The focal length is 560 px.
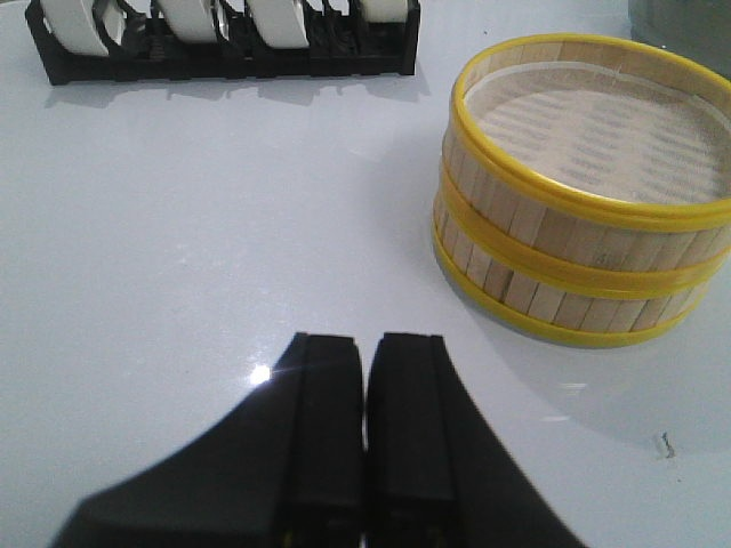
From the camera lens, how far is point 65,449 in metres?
0.34

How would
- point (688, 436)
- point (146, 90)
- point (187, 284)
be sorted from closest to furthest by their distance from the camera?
point (688, 436)
point (187, 284)
point (146, 90)

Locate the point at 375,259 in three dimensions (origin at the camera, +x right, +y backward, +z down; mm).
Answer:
(7, -454, 9)

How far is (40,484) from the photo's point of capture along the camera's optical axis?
0.32 metres

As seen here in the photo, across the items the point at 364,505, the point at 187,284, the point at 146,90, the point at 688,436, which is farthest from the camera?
the point at 146,90

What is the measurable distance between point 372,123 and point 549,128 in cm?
21.1

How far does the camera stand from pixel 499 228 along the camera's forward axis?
1.220ft

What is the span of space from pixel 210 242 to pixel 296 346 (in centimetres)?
36.6

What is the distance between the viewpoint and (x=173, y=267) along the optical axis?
436mm

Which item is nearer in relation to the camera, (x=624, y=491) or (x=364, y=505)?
(x=364, y=505)

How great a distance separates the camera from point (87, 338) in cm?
38.8

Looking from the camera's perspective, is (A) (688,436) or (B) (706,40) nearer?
(A) (688,436)

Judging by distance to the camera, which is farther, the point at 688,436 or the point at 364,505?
the point at 688,436

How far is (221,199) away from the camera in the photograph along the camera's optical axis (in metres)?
0.50

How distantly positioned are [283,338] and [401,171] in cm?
21.7

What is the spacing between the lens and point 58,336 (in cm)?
38.8

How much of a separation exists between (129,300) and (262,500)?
380 mm

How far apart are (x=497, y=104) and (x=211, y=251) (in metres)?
0.26

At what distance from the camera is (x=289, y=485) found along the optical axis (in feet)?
0.24

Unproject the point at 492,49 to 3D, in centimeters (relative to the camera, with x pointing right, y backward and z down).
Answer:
(9.9, -44.2, -15.6)

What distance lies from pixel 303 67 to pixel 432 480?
61.4 cm

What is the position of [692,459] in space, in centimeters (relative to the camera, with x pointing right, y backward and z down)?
(20.1, -34.8, 13.0)

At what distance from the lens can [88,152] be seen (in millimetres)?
533
